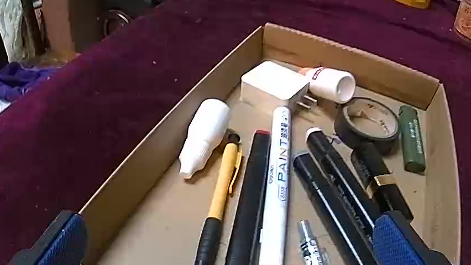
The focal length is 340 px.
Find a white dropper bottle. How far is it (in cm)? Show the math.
Location: (204, 135)
Endpoints: (187, 131), (217, 147)
Span in the image = sqrt((217 - 187)^2 + (147 - 131)^2) = 34 px
Real span ≈ 2.4 cm
Depth = focal length * real span / span in the image = 340 * 2.4 / 34 = 24.0 cm
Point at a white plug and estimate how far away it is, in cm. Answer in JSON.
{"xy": [275, 84], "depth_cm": 28.6}
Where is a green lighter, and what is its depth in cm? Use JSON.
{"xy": [412, 138], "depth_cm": 26.1}
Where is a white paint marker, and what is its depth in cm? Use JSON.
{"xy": [276, 186], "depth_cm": 21.4}
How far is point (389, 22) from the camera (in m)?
0.484
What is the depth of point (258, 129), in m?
0.274
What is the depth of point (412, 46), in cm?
43.0
